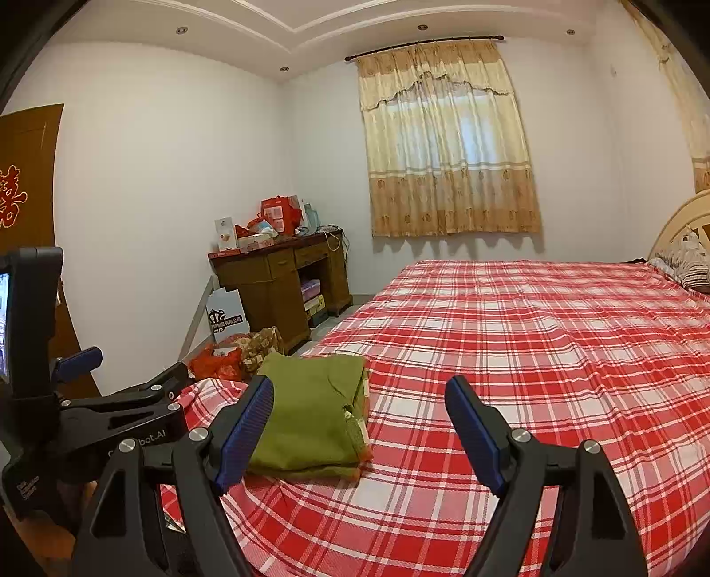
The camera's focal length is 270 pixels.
[INFO] the spot at (x=140, y=228) depth value (centimeters): 123.2
[INFO] the spot at (x=323, y=288) depth value (centimeters): 241.8
[INFO] the spot at (x=576, y=219) depth value (centimeters): 166.2
[INFO] the spot at (x=454, y=322) depth value (centimeters): 69.4
[INFO] the spot at (x=288, y=421) depth value (centimeters): 33.8
[INFO] the spot at (x=369, y=334) depth value (centimeters): 67.4
[INFO] camera-to-spot at (x=517, y=309) distance (centimeters): 71.3
